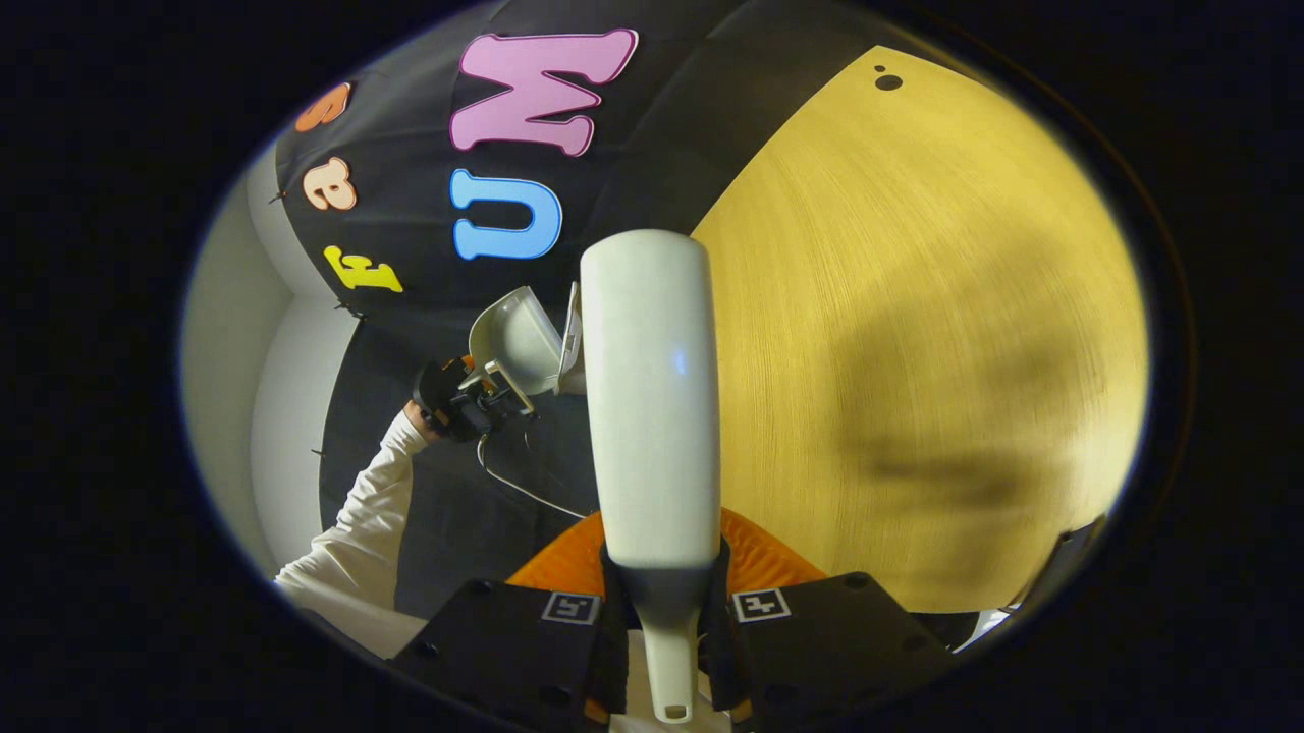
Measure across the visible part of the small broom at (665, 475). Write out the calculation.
Physical size ≈ 3.5 cm
Opposite edges: (597, 479), (719, 472)
Apparent size = sqrt((719 - 597)^2 + (479 - 472)^2) = 122 px
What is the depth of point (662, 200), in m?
0.597
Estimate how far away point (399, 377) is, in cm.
92.1
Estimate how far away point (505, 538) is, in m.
0.947
